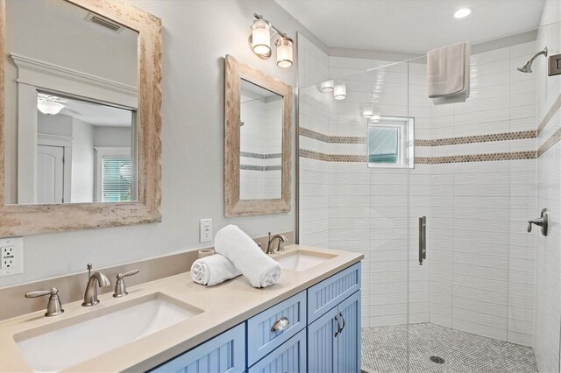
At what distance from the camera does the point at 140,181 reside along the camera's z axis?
1.25 meters

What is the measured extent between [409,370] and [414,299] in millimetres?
533

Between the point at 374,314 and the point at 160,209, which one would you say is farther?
the point at 374,314

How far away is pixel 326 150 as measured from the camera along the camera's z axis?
97.7 inches

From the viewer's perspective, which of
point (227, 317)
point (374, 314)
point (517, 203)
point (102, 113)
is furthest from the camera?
point (374, 314)

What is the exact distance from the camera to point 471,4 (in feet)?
7.09

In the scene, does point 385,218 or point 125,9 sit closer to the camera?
point 125,9

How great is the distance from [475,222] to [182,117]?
219cm

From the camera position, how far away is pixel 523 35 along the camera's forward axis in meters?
1.97

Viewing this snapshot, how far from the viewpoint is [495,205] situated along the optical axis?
214cm

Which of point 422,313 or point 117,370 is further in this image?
point 422,313

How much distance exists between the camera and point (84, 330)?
94cm

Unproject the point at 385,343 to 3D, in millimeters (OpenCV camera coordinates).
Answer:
(825, 1240, 2328)

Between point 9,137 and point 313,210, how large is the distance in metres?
1.88

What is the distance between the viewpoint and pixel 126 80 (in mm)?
1220

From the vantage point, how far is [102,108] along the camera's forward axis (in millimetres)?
1161

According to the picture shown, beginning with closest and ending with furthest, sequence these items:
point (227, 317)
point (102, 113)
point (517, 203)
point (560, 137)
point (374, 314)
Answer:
point (227, 317) < point (102, 113) < point (560, 137) < point (517, 203) < point (374, 314)

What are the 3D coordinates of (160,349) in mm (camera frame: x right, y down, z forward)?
(-297, 405, 733)

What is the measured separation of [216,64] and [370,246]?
70.6 inches

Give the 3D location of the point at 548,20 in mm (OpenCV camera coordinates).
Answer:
(1846, -1145, 2037)

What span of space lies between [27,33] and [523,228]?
112 inches

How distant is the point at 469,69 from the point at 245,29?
1436 millimetres

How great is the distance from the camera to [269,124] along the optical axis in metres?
2.02
